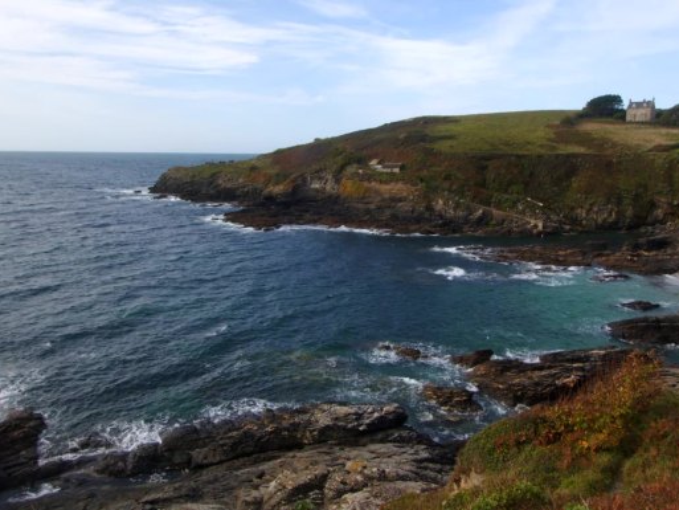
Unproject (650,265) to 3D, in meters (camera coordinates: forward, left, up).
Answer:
(60.54, -35.84, -1.23)

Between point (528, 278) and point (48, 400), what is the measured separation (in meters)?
45.9

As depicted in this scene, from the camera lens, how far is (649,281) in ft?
185

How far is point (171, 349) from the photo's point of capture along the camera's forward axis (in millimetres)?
41858

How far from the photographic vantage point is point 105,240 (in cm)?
7905

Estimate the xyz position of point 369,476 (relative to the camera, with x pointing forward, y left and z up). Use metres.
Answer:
(22.68, -1.29, -9.30)

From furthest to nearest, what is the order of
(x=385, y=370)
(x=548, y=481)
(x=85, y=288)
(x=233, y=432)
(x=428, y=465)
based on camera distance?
1. (x=85, y=288)
2. (x=385, y=370)
3. (x=233, y=432)
4. (x=428, y=465)
5. (x=548, y=481)

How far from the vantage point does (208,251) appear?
240 feet

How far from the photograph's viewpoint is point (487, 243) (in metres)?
77.3

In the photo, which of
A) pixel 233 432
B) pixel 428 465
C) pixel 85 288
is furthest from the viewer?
pixel 85 288

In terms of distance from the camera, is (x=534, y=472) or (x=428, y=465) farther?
(x=428, y=465)

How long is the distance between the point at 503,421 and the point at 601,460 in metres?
4.52

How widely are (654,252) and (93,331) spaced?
206ft

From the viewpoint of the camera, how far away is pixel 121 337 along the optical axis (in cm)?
4416

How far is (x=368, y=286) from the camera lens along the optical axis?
2270 inches

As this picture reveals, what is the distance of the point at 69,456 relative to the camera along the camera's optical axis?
96.4 ft

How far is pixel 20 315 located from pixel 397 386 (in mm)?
33931

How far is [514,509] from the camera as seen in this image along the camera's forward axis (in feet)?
45.1

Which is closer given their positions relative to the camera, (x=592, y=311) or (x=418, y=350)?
(x=418, y=350)

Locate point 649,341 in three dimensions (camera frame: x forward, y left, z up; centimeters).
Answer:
(4055, -2391, -665)

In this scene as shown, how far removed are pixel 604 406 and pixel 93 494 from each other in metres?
22.9

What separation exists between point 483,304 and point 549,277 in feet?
41.5

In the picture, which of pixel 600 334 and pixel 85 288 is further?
pixel 85 288
